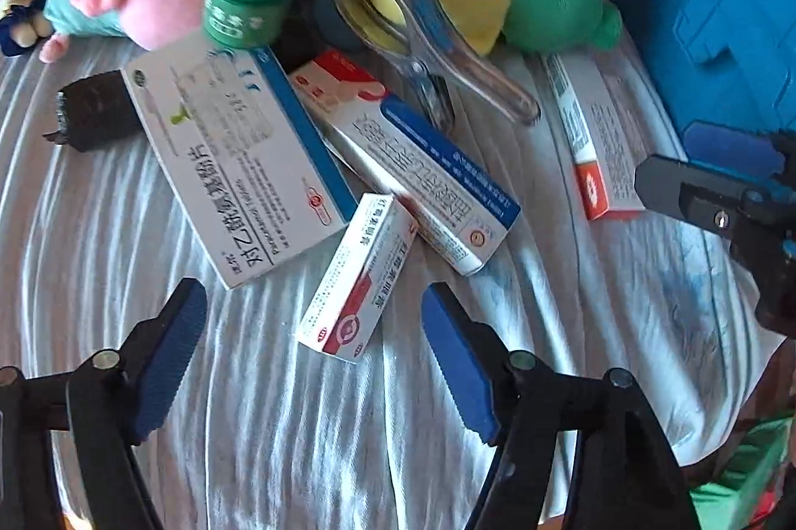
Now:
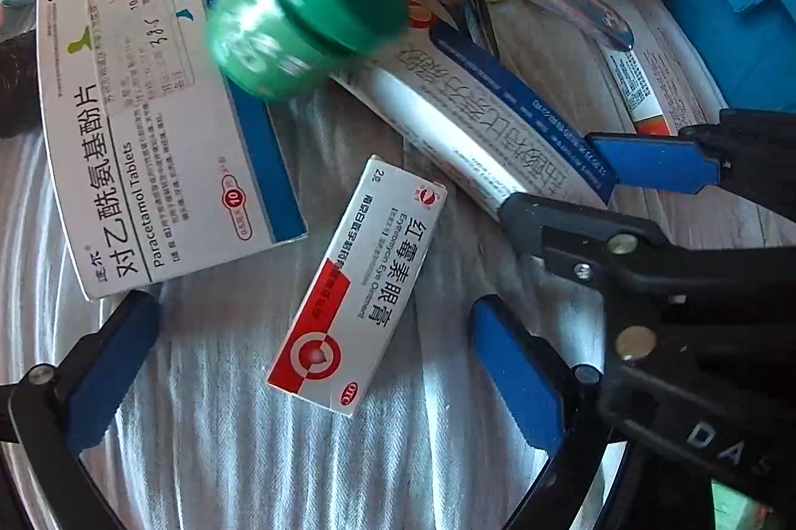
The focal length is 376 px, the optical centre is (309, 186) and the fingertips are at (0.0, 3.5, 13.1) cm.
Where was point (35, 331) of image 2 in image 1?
[106, 297]
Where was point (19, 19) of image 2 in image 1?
[81, 49]
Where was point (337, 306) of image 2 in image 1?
[363, 298]
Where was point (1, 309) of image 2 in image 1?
[75, 280]
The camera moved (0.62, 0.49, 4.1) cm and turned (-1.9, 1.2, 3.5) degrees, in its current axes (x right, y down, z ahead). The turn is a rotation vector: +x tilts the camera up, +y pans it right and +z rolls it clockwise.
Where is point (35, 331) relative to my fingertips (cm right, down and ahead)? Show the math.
Match in image 1: (106, 297)
Lens distortion: too large to triangulate
Depth ≈ 11.7 cm
Right of the camera ≈ -11.5 cm
Down from the camera ≈ 6.0 cm
Offset = (right, down, depth) - fingertips = (-11.5, 6.0, 11.7) - (0.0, 3.5, 13.1) = (-11.5, 2.5, -1.4) cm
Between the fingers? no
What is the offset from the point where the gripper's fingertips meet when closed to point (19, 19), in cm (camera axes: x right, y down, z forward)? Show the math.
Match in image 1: (81, 49)
Lens distortion: too large to triangulate
Depth ≈ 18.3 cm
Right of the camera ≈ -20.3 cm
Down from the camera ≈ -11.7 cm
Offset = (right, down, depth) - fingertips = (-20.3, -11.7, 18.3) - (0.0, 3.5, 13.1) = (-20.3, -15.2, 5.2) cm
Between the fingers? no
